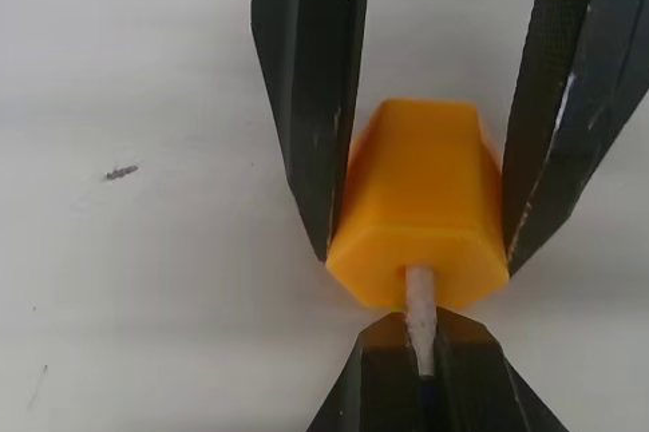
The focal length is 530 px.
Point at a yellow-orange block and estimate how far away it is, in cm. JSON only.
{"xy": [418, 205], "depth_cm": 8.5}
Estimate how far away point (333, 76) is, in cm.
7.4
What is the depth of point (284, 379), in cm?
9.6
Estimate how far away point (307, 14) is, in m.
0.069
